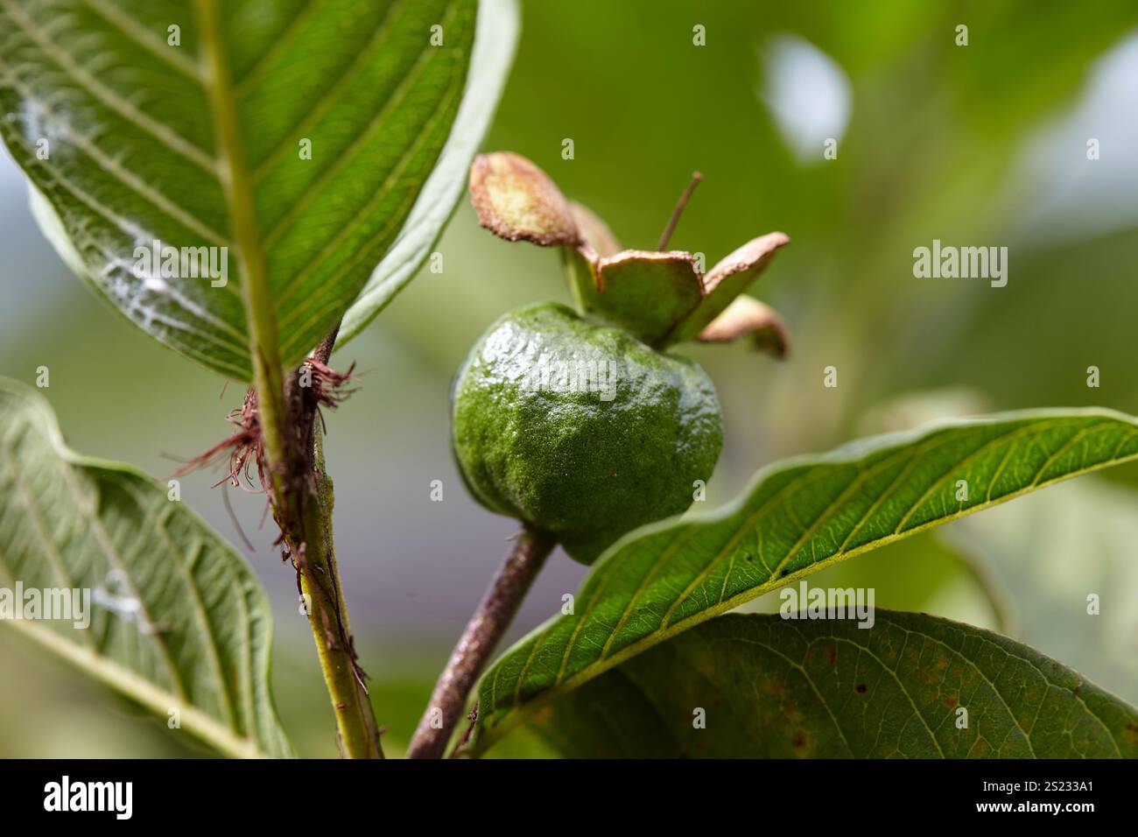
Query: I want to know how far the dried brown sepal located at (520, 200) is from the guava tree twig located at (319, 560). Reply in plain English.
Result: Looks like 1.6 in.
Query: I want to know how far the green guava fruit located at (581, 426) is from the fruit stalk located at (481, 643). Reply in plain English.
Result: Looks like 0.9 in.
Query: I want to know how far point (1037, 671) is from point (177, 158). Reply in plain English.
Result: Looks like 3.4 in.
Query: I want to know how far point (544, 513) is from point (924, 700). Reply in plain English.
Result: Looks like 1.5 in.
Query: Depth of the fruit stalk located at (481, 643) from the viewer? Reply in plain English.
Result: The camera is 5.8 in from the fruit stalk located at (481, 643).
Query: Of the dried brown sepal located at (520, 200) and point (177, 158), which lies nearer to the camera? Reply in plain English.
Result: Point (177, 158) is the nearer one.
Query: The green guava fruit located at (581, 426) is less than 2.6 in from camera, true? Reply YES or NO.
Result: NO
